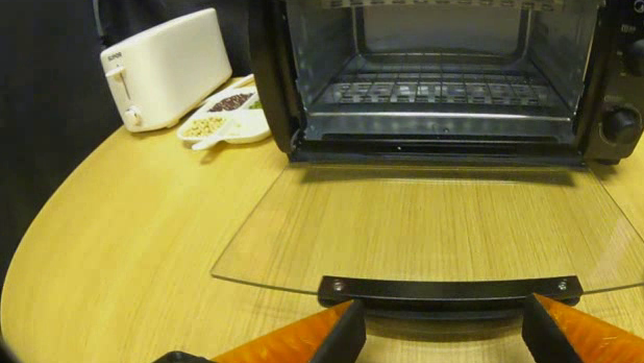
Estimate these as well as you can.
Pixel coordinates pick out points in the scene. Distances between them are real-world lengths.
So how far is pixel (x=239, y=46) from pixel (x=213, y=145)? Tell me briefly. Somewhere around 32.8 centimetres.
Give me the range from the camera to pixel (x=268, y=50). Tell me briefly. I'd say 24.5 centimetres.
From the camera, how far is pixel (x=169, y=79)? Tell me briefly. It's 42.2 centimetres away.
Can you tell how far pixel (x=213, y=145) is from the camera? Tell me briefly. It's 36.4 centimetres away.
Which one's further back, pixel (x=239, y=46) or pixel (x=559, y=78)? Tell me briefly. The more distant is pixel (x=239, y=46).
